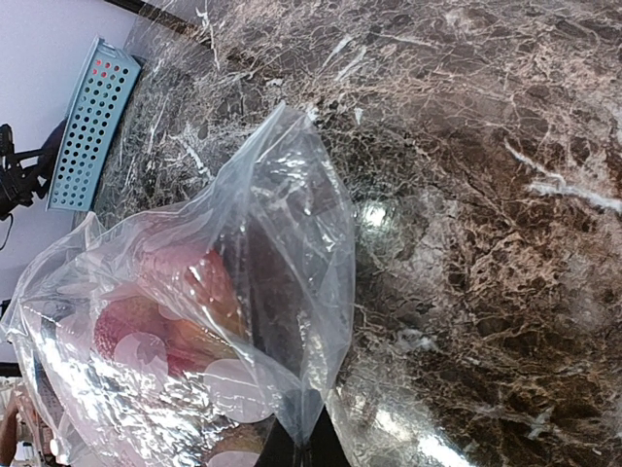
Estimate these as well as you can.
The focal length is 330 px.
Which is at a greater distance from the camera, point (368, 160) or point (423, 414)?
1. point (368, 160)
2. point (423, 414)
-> 1
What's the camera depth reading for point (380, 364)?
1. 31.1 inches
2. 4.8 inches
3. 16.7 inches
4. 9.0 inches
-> 2
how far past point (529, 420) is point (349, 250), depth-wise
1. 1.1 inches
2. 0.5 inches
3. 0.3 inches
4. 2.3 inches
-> 4
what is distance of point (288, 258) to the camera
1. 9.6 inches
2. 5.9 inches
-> 2
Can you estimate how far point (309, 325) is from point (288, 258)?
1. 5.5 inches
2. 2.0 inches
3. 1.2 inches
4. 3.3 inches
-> 3
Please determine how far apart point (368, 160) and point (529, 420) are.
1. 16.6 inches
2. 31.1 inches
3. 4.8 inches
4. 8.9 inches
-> 3
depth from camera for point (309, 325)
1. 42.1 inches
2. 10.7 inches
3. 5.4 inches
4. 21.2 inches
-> 3
